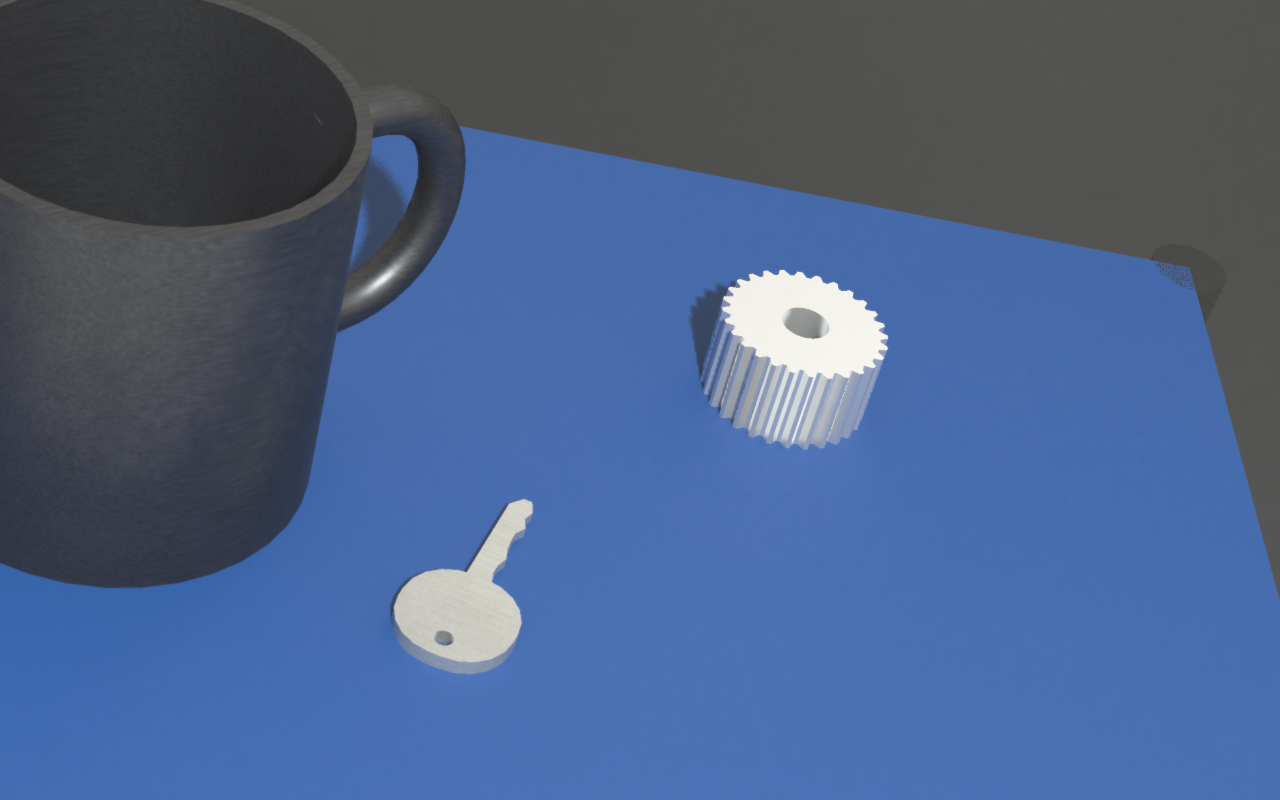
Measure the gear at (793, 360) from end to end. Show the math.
True size ~ 3.7 cm
Opposite edges: (713, 331), (872, 388)
Apparent size = sqrt((872 - 713)**2 + (388 - 331)**2) = 169 px
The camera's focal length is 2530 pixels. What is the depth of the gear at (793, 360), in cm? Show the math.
Depth = focal length * true size / apparent size = 2530 * 3.7 / 169 = 55.4 cm
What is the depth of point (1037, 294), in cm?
62.8
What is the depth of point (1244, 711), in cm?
52.6
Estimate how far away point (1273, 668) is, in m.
0.539
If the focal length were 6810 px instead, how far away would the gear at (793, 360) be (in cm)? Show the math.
Depth = focal length * true size / apparent size = 6810 * 3.7 / 169 = 149.1 cm
